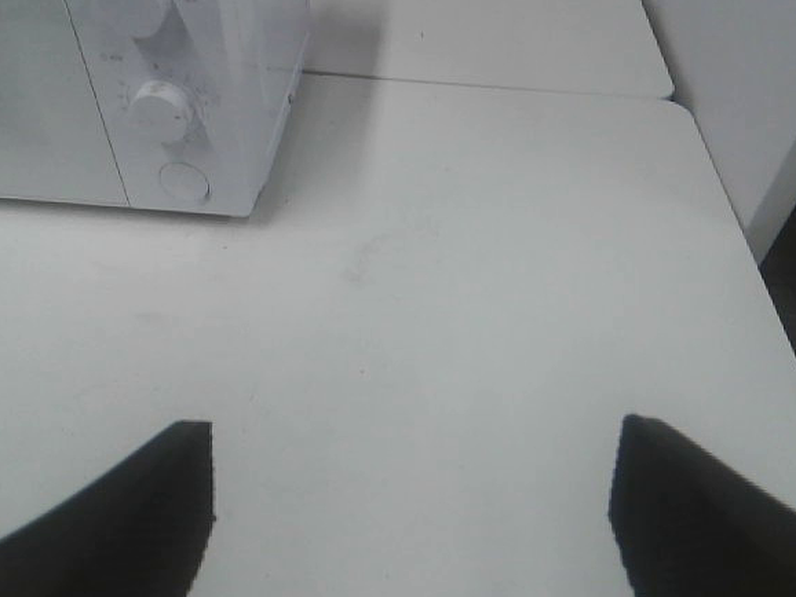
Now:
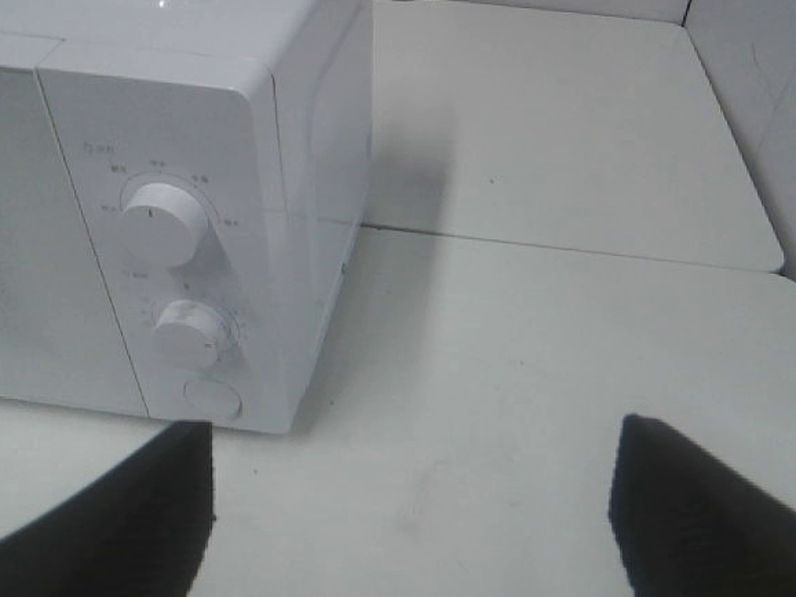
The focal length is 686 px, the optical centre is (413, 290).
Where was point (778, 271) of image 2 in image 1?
[668, 98]
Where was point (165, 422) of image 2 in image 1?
[145, 212]
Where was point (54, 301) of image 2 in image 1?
[43, 91]
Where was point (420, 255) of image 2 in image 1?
[359, 94]
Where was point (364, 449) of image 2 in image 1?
[315, 231]
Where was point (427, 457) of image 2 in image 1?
[368, 235]
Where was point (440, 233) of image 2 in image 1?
[376, 77]
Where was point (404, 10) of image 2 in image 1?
out of view
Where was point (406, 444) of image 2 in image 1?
[351, 227]
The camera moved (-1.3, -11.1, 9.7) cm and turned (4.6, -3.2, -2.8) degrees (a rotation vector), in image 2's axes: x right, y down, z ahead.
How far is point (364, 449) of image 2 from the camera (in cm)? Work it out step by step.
Same point in image 1: (315, 231)
Lens distortion: small
Without the rotation = (315, 231) rotated by (-4.6, 3.2, 2.8) degrees = (356, 283)
Parallax in y = 283 - 449 = -166 px
Pixels from centre = 283 - 290 = -7 px
Depth = (focal length * move down - pixels from centre * move ahead) / parallax = (686 * (-11.1) - (-7) * 9.7) / (-166) = (-7614.6 - (-67.9)) / (-166) = -7546.7 / (-166) = 45.5 cm
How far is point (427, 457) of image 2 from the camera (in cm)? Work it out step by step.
Same point in image 1: (368, 235)
Lens distortion: small
Without the rotation = (368, 235) rotated by (-4.6, 3.2, 2.8) degrees = (408, 289)
Parallax in y = 289 - 457 = -168 px
Pixels from centre = 289 - 290 = -1 px
Depth = (focal length * move down - pixels from centre * move ahead) / parallax = (686 * (-11.1) - (-1) * 9.7) / (-168) = (-7614.6 - (-9.7)) / (-168) = -7604.9 / (-168) = 45.3 cm
